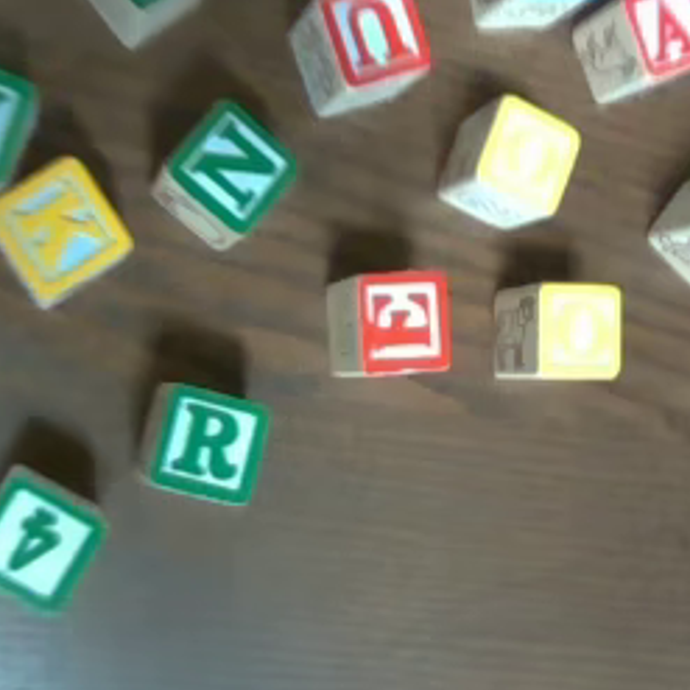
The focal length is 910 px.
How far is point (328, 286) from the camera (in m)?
0.30
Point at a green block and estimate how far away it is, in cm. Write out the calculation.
Position in the image: (43, 526)
Edges: (7, 591), (65, 489)
Apparent size = sqrt((65 - 7)^2 + (591 - 489)^2) = 117 px
True size: about 3.1 cm
Depth = focal length * true size / apparent size = 910 * 3.1 / 117 = 24.1 cm
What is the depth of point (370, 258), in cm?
30.3
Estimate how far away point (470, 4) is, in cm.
31.2
